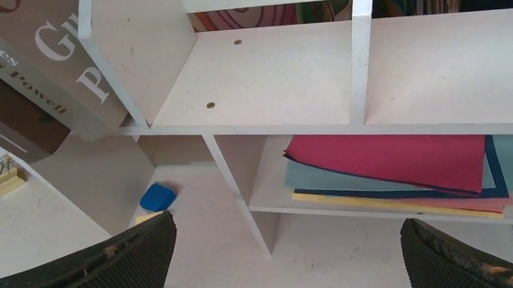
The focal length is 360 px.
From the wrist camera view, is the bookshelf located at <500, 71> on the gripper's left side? no
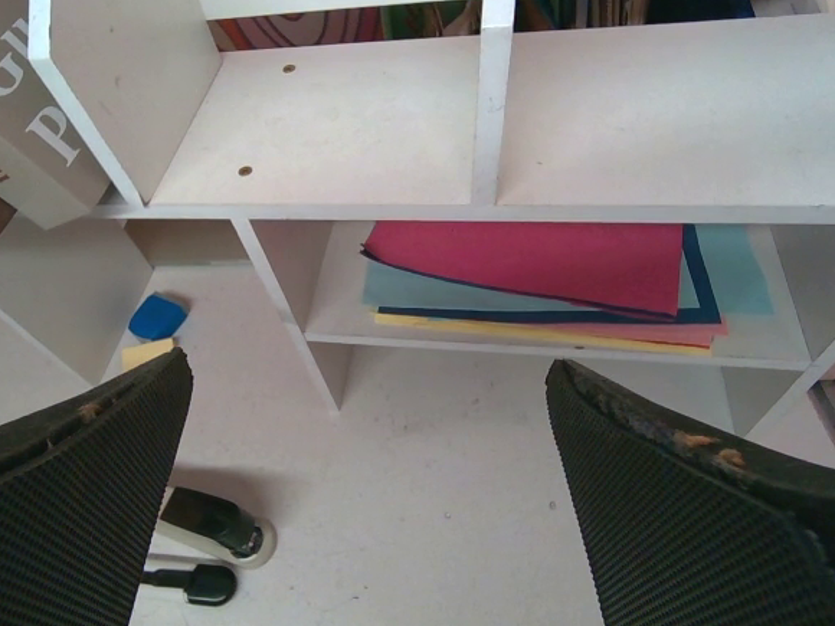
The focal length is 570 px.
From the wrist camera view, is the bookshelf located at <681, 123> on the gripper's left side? no
